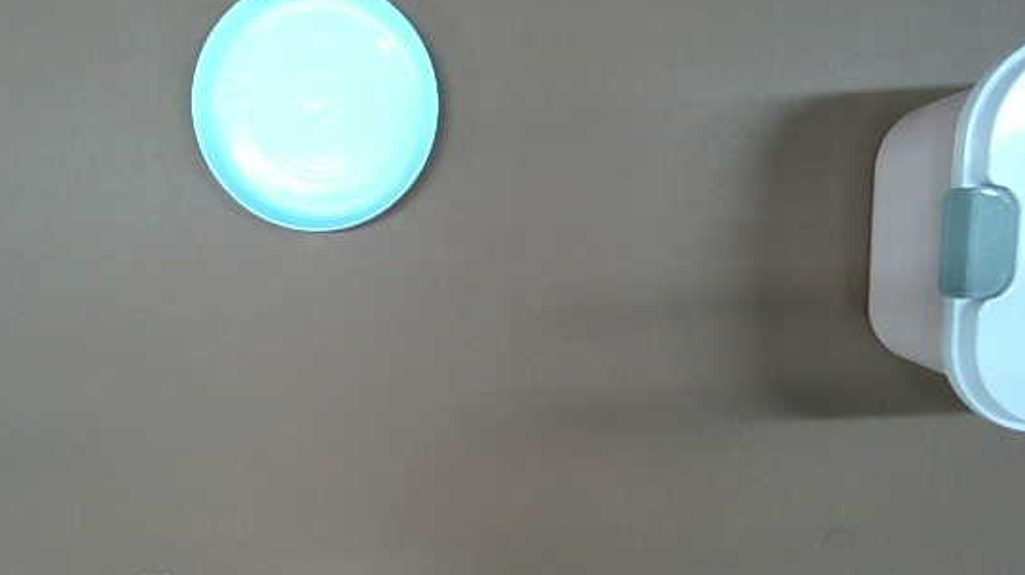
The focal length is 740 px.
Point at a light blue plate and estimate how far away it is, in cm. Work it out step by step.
Pixel: (314, 97)
Opposite edges: (192, 103), (437, 103)
Span in pixels = 437 - 192 = 245 px
True span ≈ 18.4 cm
Depth = focal length * true span / span in pixels = 740 * 18.4 / 245 = 55.6 cm
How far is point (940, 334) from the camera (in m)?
0.475
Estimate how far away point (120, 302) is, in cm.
59.1
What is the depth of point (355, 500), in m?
0.615
